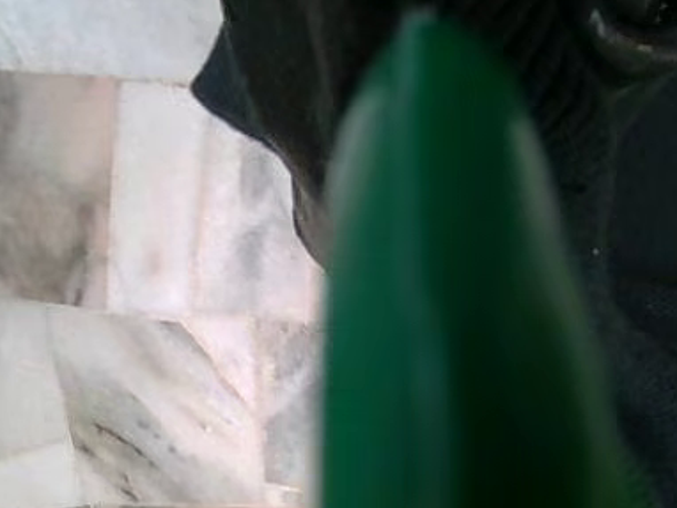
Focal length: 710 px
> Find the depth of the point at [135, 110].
87.7 centimetres
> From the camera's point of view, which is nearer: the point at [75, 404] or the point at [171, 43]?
the point at [171, 43]
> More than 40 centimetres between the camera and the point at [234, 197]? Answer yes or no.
yes
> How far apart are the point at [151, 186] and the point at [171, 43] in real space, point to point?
17.4 centimetres
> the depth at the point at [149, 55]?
85.1 centimetres
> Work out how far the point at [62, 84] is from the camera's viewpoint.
89.5 centimetres
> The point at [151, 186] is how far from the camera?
90.4 centimetres
